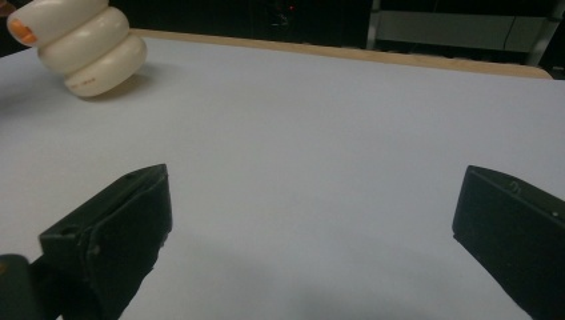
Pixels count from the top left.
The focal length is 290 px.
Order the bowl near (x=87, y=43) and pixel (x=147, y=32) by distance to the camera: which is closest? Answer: The bowl near (x=87, y=43)
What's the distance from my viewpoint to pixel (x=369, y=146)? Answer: Approx. 0.246 m
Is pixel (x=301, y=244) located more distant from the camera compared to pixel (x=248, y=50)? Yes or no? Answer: No
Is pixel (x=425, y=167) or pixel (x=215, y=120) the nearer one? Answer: Pixel (x=425, y=167)
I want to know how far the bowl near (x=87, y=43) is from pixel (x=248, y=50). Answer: Approx. 0.216 m
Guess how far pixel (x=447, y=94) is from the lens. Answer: Approx. 0.309 m
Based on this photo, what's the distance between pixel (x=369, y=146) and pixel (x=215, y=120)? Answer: Approx. 0.151 m
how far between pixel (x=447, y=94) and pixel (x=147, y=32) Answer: Approx. 0.607 m
